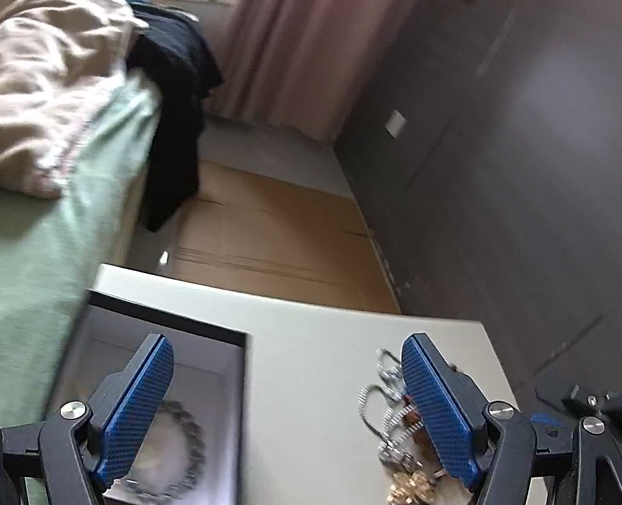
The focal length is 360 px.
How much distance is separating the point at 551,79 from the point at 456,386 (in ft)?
3.063

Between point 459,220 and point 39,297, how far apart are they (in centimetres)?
95.8

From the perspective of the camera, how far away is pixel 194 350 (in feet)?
0.709

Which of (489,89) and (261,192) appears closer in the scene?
(489,89)

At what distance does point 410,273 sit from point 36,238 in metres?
1.008

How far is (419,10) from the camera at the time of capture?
119.8 centimetres

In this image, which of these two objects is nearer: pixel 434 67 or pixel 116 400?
pixel 116 400

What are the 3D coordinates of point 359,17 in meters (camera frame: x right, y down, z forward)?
(0.219, -0.966, 1.229)

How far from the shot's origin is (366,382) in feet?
0.965

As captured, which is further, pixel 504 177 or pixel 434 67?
pixel 434 67

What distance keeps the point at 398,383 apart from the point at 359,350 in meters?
0.049

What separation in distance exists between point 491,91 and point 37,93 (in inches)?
41.55

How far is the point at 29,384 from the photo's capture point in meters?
0.166

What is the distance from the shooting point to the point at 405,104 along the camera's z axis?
1243mm

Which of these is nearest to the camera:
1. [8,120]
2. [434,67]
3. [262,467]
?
[262,467]

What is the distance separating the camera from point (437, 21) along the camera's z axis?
1.086 m

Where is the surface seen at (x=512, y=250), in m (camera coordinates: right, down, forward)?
(0.482, -0.002, 0.753)

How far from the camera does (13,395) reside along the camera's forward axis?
15.3cm

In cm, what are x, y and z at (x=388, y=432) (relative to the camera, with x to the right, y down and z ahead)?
(6.6, 14.9, 26.4)

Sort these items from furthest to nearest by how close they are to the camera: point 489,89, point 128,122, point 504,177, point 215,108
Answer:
point 215,108 > point 489,89 > point 504,177 > point 128,122

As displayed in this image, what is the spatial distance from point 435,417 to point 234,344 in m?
0.148

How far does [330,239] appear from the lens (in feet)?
3.958

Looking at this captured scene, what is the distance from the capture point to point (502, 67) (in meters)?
0.815
